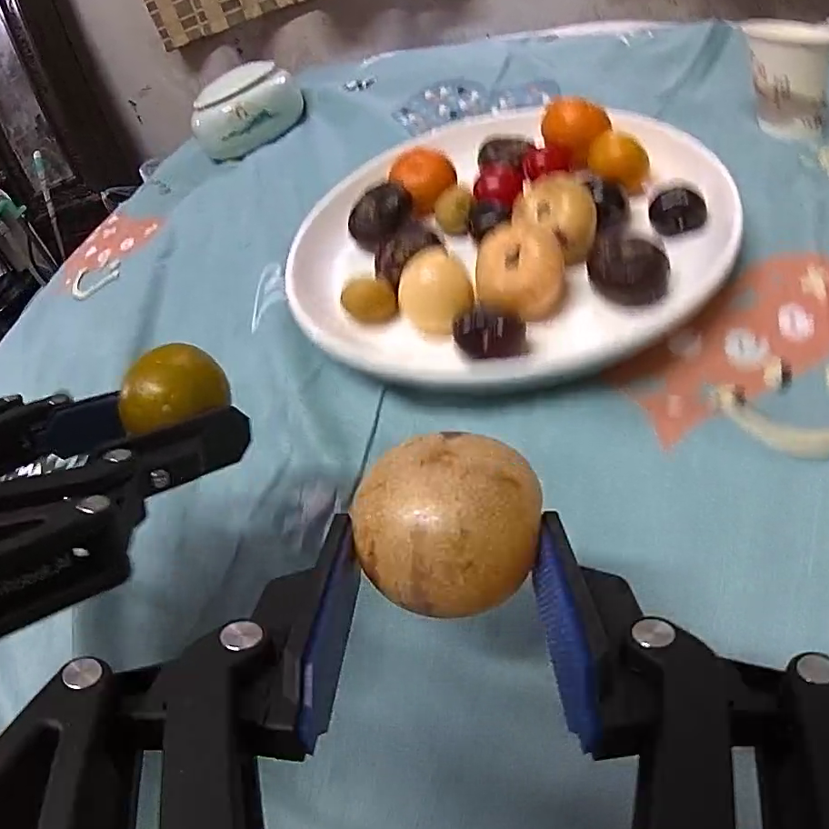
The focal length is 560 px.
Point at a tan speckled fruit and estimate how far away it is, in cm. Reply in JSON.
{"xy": [447, 523], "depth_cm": 10.3}
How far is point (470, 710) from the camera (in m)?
0.17
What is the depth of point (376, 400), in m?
0.27
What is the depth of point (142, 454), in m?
0.13
